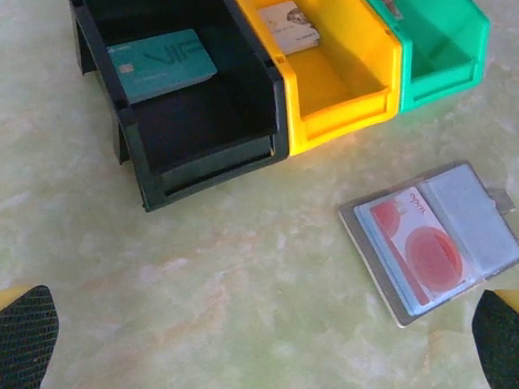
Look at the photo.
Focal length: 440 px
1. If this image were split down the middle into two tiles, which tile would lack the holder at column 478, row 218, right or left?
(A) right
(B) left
(B)
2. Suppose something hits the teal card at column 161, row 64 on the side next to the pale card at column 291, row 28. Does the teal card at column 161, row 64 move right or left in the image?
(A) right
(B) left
(B)
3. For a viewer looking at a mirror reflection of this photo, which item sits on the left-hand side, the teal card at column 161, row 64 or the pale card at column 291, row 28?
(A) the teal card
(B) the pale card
(B)
